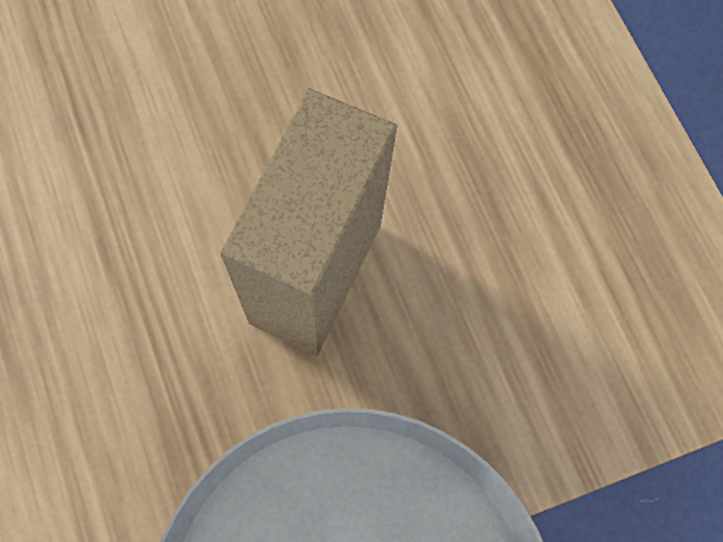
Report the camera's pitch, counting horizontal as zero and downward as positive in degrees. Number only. 72
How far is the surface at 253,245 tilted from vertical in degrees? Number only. 90
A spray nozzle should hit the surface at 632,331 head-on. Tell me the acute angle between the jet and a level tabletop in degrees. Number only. 90
